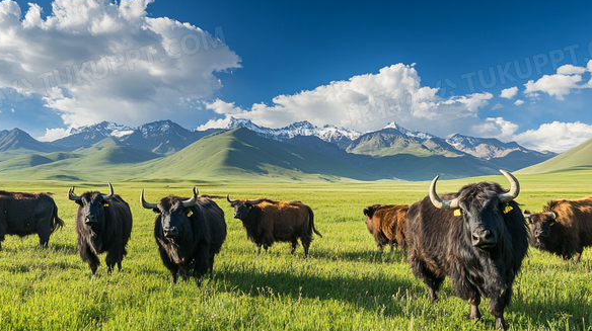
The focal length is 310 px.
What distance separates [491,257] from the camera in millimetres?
5143

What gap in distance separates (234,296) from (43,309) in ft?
10.3

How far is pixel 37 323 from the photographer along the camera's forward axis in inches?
169

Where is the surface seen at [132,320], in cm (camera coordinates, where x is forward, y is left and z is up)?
(455, 252, -239)

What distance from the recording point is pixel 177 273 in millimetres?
7272

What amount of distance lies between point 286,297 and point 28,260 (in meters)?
7.70

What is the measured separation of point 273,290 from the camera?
657cm

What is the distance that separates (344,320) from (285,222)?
22.4 ft

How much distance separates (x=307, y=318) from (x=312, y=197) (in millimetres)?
42798

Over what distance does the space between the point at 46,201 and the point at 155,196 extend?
33810mm

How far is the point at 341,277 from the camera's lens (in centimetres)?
753

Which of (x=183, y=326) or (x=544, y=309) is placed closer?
(x=183, y=326)

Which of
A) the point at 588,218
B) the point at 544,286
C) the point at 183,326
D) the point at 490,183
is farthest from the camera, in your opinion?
the point at 588,218

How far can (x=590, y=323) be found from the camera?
510cm

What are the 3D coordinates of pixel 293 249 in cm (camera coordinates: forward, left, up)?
(1171, 15, -322)

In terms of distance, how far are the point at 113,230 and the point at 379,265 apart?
7468mm

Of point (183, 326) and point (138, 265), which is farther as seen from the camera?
point (138, 265)

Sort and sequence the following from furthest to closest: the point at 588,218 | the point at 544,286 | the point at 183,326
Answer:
the point at 588,218 > the point at 544,286 > the point at 183,326

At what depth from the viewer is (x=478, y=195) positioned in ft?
16.6

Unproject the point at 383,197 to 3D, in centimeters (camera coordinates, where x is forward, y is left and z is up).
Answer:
(5026, -1371, -528)

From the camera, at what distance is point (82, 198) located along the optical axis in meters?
7.82

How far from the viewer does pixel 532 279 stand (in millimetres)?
7701

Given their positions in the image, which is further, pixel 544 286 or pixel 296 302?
pixel 544 286
